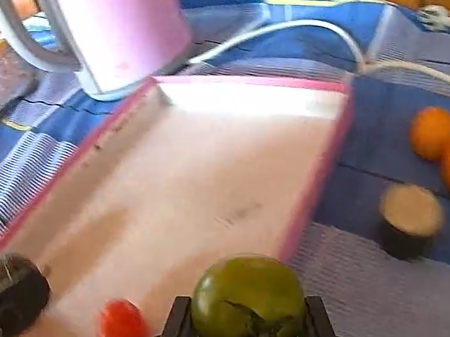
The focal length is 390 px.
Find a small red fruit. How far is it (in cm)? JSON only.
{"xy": [122, 325], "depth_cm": 17.9}
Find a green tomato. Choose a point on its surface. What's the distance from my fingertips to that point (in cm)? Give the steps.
Where the fingertips would meet: at (249, 309), depth ~ 12.9 cm
Green tomato: at (248, 307), depth ~ 10.0 cm
Forward = object depth - fingertip depth = 10.0 - 12.9 = -2.9 cm
Right of the fingertips ~ -0.1 cm
Down from the fingertips ~ -0.9 cm
Distance = sqrt(forward**2 + right**2 + down**2) = sqrt((-2.9)**2 + (-0.1)**2 + (-0.9)**2) = 3.0 cm
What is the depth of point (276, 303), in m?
0.101
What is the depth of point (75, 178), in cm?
28.6
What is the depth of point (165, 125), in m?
0.333
